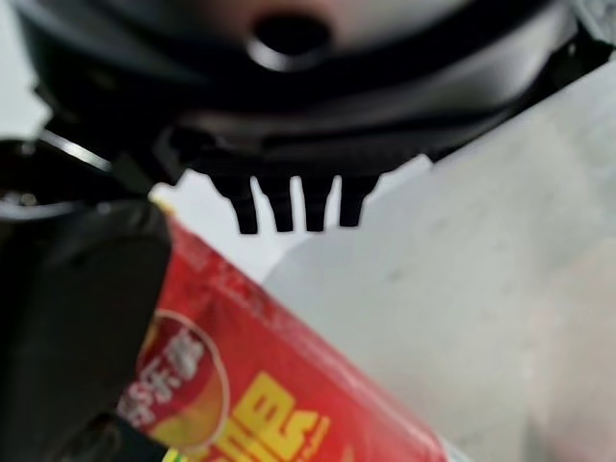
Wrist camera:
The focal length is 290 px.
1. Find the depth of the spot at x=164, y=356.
3.1in
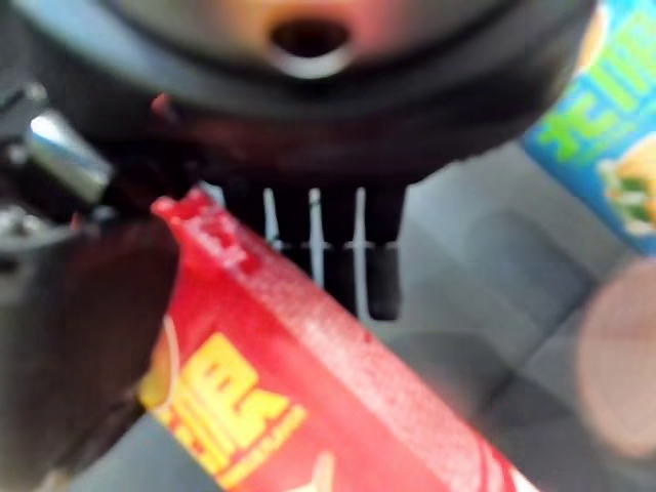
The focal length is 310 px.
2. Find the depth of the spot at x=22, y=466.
2.5in
